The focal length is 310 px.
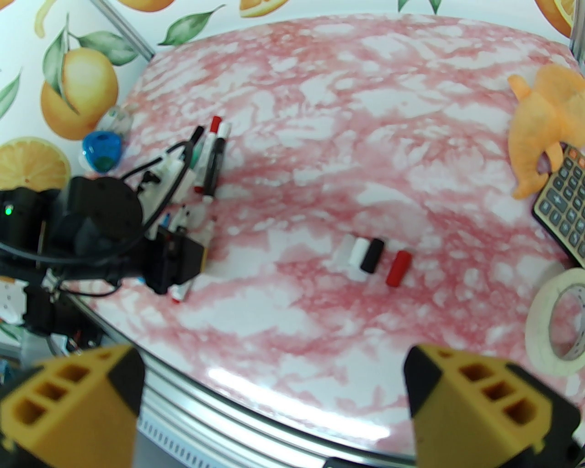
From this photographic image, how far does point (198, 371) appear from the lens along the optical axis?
35.0cm

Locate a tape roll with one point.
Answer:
(548, 329)

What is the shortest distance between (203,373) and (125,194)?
24.9cm

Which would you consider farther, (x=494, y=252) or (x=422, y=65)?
(x=422, y=65)

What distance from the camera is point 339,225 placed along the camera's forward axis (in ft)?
1.156

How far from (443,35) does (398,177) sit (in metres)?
0.316

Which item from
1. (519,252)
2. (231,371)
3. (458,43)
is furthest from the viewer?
(458,43)

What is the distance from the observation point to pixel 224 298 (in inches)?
14.82

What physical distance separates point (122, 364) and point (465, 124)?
426mm

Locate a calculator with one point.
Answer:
(565, 201)

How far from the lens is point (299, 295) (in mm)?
340

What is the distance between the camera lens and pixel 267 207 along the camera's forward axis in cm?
40.1

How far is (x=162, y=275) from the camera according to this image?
0.306 meters

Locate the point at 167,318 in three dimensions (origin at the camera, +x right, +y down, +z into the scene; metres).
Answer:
(-0.153, 0.139, 0.399)

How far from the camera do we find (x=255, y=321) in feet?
1.143

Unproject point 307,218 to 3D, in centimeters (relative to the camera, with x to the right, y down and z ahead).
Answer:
(4.0, -0.3, 37.2)

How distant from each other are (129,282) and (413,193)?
1.456 feet

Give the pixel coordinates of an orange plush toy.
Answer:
[544, 119]

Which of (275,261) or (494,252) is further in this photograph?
(275,261)

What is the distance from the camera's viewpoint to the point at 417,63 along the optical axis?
392 millimetres
